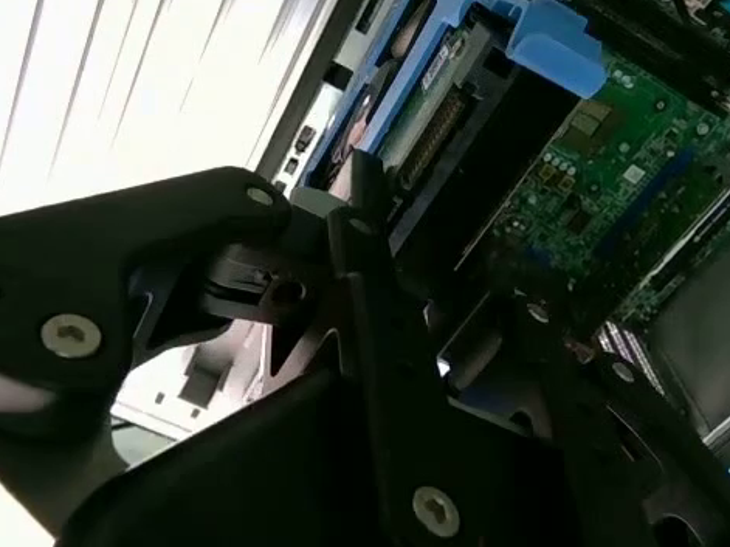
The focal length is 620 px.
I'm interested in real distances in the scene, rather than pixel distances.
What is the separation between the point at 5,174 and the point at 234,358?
0.254 m

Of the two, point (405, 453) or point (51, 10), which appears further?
point (51, 10)

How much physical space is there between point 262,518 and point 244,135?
444 millimetres

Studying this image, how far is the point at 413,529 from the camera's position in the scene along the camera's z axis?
6.3 cm

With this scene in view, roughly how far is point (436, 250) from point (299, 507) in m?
0.084

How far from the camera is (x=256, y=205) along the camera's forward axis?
10.7 cm

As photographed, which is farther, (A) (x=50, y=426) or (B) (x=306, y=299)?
(B) (x=306, y=299)

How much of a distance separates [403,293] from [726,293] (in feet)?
1.488

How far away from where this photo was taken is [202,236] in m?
0.096

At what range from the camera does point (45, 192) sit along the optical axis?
51.3 centimetres

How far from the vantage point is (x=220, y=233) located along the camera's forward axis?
0.323 ft

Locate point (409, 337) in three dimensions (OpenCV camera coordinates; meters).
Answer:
(0.007, 0.009, 0.090)

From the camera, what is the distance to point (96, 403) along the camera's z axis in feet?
0.222

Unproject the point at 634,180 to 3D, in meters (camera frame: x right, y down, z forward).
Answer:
(0.206, -0.071, 0.466)

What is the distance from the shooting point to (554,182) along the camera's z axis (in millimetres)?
470

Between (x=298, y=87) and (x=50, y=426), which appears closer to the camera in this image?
(x=50, y=426)

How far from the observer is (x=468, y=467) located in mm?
74

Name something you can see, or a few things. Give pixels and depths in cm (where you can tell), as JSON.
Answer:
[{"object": "motherboard", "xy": [645, 155], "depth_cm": 45.6}, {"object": "disk", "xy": [447, 95]}]
